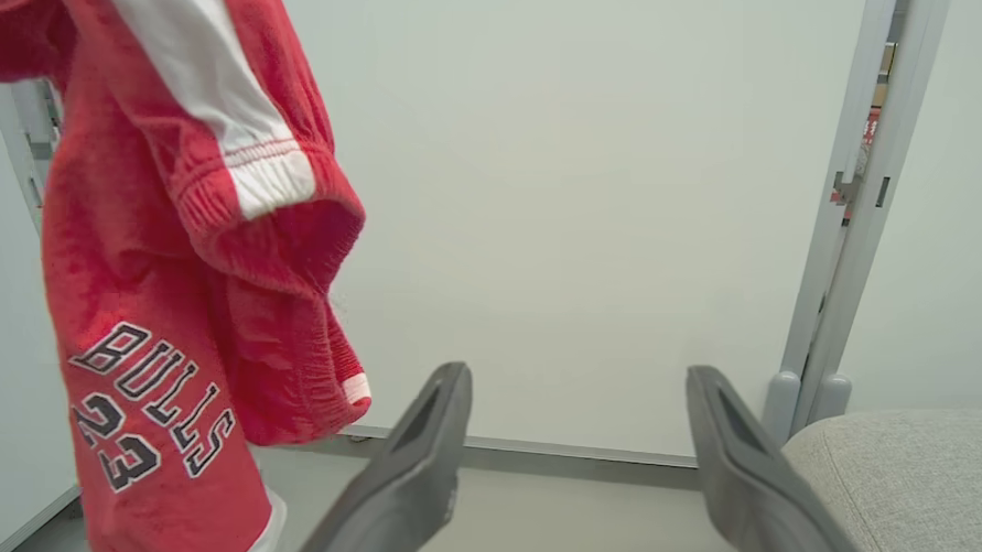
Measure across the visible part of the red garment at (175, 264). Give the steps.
Physical span ≈ 10.8 cm
Edges: (48, 309), (359, 201)
Span in the image = sqrt((359 - 48)^2 + (309 - 201)^2) = 329 px
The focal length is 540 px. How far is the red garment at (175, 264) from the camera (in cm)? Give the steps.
Depth = focal length * physical span / span in the image = 540 * 10.8 / 329 = 17.7 cm
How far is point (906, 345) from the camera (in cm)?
70.3
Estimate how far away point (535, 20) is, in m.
0.589
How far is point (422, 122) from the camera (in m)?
0.649
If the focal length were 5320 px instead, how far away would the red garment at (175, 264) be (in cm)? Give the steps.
Depth = focal length * physical span / span in the image = 5320 * 10.8 / 329 = 174.6 cm
